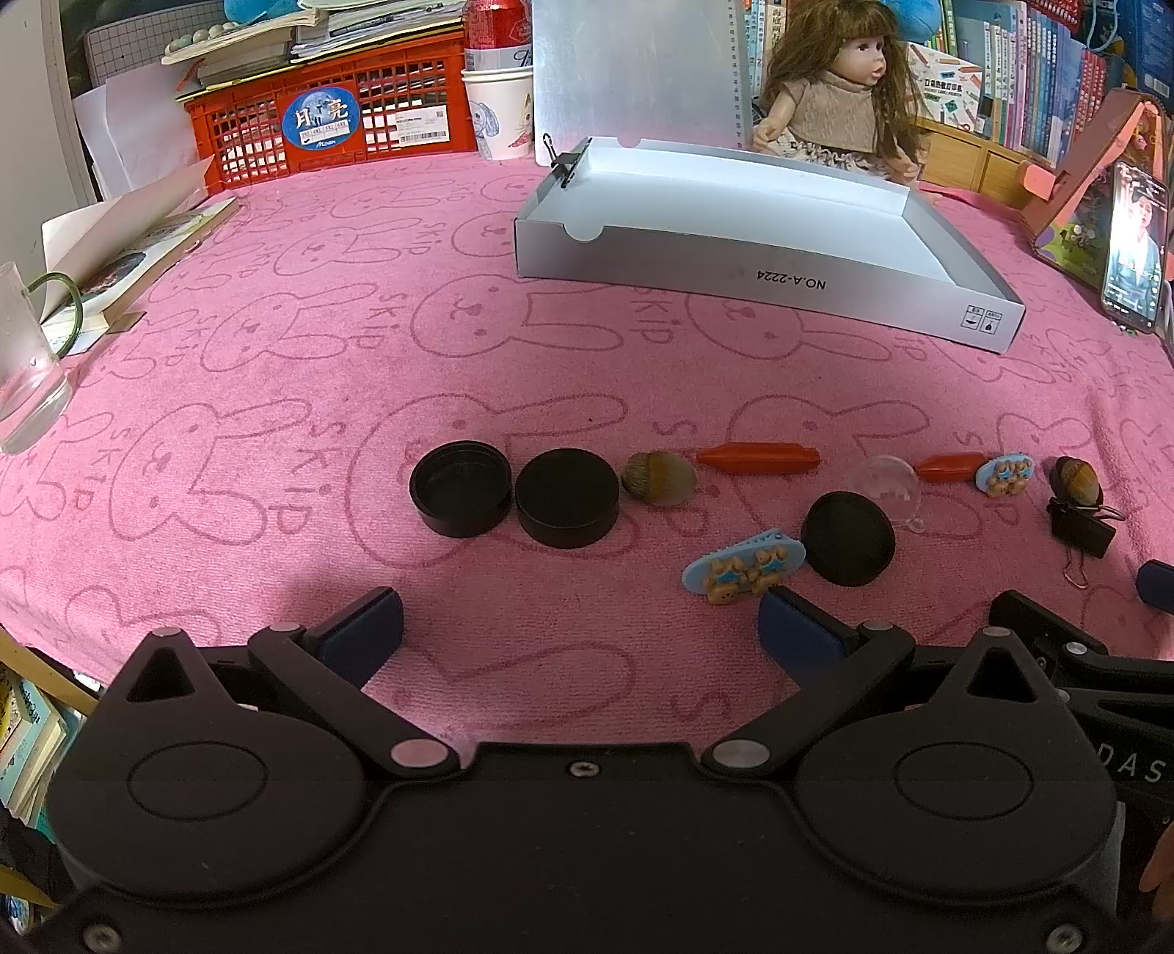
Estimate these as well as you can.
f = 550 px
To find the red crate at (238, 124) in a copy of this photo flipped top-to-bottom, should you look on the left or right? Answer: left
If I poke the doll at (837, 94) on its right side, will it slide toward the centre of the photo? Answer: yes
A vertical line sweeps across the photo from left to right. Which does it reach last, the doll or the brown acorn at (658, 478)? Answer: the doll
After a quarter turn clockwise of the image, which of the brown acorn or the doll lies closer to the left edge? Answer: the brown acorn
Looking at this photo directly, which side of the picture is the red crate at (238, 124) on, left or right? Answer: left
